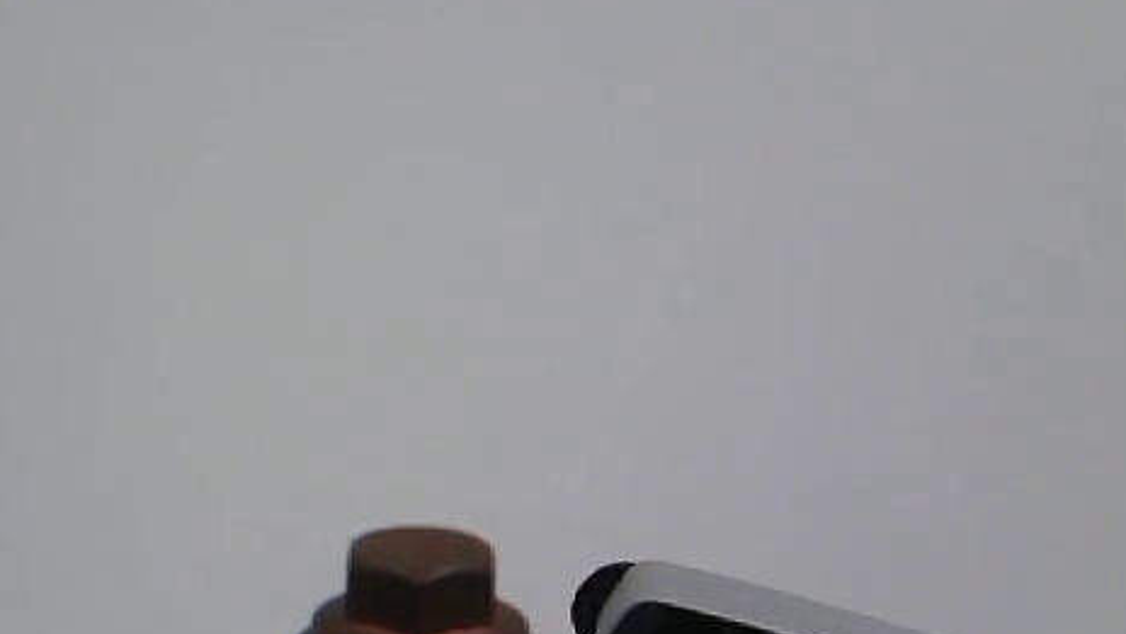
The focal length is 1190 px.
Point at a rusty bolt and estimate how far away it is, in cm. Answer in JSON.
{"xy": [423, 589], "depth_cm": 10.8}
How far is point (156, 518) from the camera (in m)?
0.609
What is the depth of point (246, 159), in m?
0.568
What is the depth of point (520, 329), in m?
0.557
